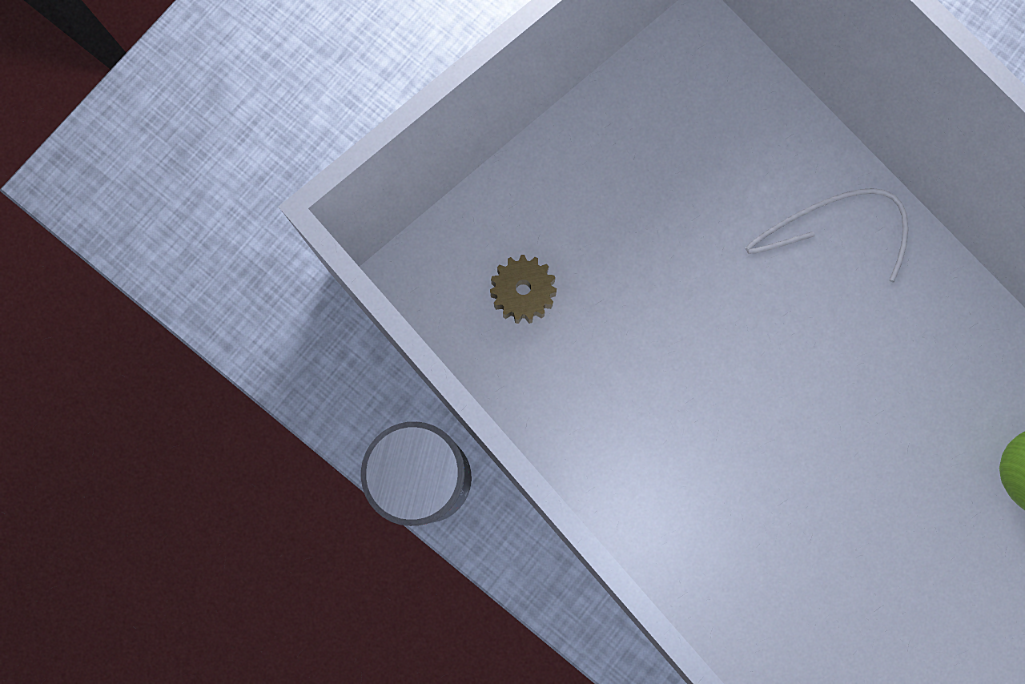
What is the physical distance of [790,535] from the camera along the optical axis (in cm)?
72.9

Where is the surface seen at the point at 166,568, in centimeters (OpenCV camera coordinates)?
(-57.5, 37.6, 162.4)

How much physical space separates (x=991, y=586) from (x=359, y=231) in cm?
53.2

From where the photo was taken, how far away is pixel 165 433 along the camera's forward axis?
1661 mm

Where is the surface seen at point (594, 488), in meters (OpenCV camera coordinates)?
(0.062, 0.110, 0.734)

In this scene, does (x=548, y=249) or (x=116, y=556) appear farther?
(x=116, y=556)

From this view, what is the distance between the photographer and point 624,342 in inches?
29.64

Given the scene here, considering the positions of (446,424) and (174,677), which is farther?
(174,677)

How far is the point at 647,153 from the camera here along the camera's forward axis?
0.778 metres

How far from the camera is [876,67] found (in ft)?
2.288

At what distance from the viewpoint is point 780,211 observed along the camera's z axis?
770 millimetres

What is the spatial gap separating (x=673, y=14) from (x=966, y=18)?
0.791 feet

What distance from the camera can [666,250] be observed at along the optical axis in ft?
2.510

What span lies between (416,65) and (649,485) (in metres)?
0.383

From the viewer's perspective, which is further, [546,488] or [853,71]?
[853,71]

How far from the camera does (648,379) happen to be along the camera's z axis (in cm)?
74.8

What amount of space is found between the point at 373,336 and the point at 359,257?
62 millimetres
